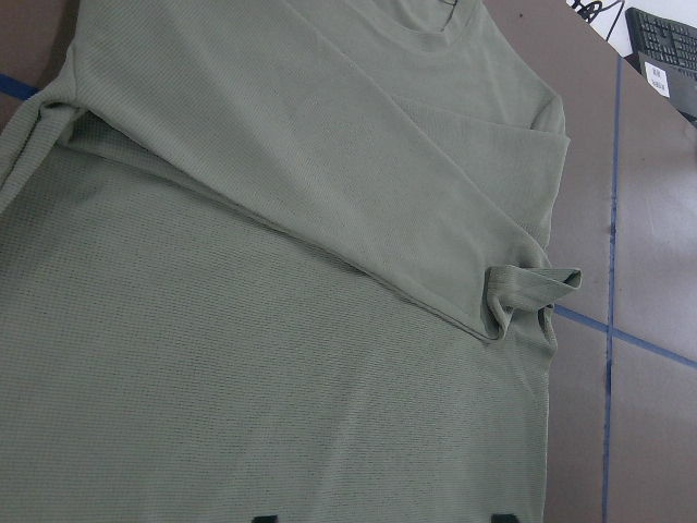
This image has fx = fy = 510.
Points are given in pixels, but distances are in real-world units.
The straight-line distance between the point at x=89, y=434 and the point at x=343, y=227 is 0.216 m.
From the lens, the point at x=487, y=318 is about 0.473 m away.
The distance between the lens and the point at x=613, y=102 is 0.692 m.
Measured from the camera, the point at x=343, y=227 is 0.390 m away.
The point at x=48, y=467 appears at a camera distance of 0.263 m.
